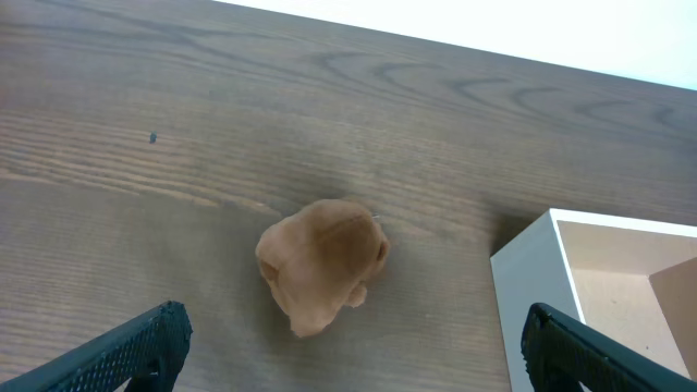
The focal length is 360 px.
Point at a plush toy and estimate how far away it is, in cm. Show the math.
Position in the image: (322, 249)
Endpoints: (273, 292), (381, 229)
Span in the image = √((381 − 273)² + (292 − 229)²) = 125 px
True span ≈ 9.7 cm
Depth = focal length × true span / span in the image = 360 × 9.7 / 125 = 27.9 cm
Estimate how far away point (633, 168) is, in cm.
46.8
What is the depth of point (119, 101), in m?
0.403
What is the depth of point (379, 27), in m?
0.534
